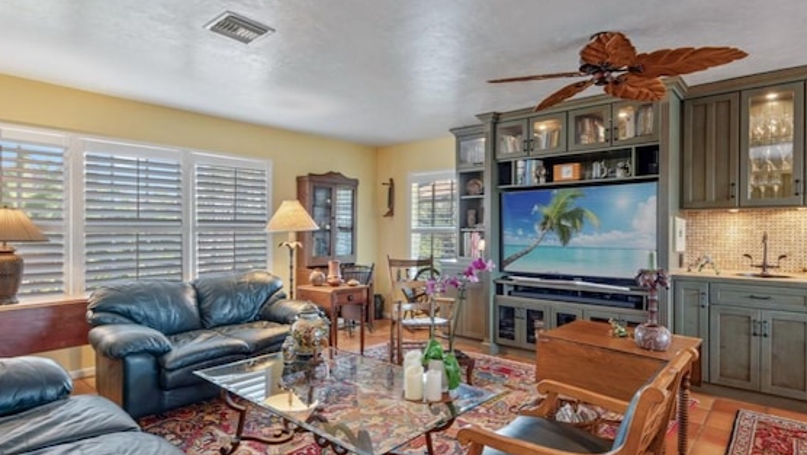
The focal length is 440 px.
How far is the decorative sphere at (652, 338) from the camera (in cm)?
231.8
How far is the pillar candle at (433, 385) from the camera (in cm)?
219.5
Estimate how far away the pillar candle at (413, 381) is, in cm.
221.5
